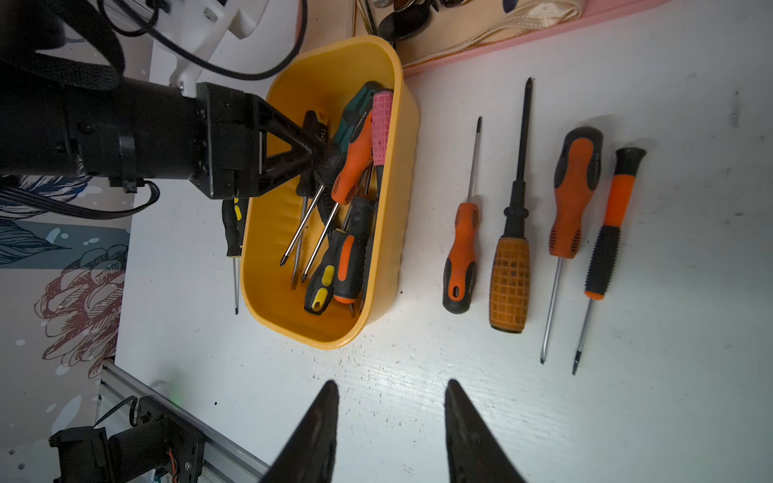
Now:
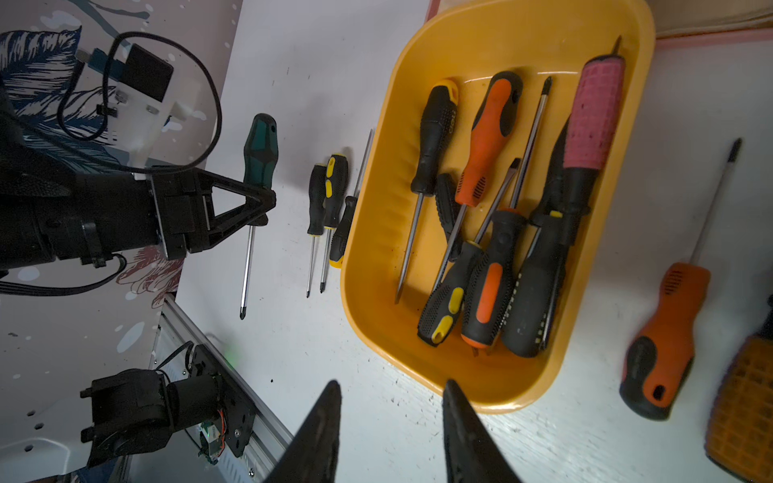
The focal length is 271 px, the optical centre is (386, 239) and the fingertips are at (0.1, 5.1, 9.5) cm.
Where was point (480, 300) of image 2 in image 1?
[340, 266]
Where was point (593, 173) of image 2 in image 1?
[382, 168]
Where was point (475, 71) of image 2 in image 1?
[336, 97]
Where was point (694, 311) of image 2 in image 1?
[471, 232]
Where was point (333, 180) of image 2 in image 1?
[240, 205]
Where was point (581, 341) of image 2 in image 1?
[424, 277]
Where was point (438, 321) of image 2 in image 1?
[315, 293]
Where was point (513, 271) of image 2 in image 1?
[365, 239]
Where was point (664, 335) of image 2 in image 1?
[455, 253]
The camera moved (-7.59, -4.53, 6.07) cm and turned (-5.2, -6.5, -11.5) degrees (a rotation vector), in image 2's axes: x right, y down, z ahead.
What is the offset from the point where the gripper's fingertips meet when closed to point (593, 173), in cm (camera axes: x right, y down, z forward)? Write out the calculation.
Match in image 1: (382, 168)
Lens distortion: small
Without the rotation = (382, 168) rotated by (5.2, 6.5, 11.5) degrees = (430, 144)
Shift in x = 430 - 593 = -163 px
Pixels from centre = 430 - 386 = 44 px
Depth = (focal length * move right - pixels from centre * move ahead) / shift = (271 * (-7.59) - 44 * 6.07) / (-163) = (-2056.89 - 267.08) / (-163) = -2323.97 / (-163) = 14.3 cm
Right of the camera ~ 10.9 cm
Down from the camera ~ -3.2 cm
From the fingertips = (right, down, depth) - fingertips = (10.9, -3.2, 14.3) - (0.1, 5.1, 9.5) = (10.8, -8.3, 4.8) cm
Would the fingertips close on that exact spot? no
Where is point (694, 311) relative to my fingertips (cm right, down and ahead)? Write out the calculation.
Match in image 1: (471, 232)
Lens distortion: small
Without the rotation = (471, 232) rotated by (5.2, 6.5, 11.5) degrees = (509, 228)
Shift in x = 509 - 694 = -185 px
Pixels from centre = 509 - 386 = 123 px
Depth = (focal length * move right - pixels from centre * move ahead) / shift = (271 * (-7.59) - 123 * 6.07) / (-185) = (-2056.89 - 746.61) / (-185) = -2803.5 / (-185) = 15.2 cm
Right of the camera ~ 17.3 cm
Down from the camera ~ 3.8 cm
From the fingertips = (right, down, depth) - fingertips = (17.3, 3.8, 15.2) - (0.1, 5.1, 9.5) = (17.2, -1.3, 5.7) cm
Would the fingertips close on that exact spot? no
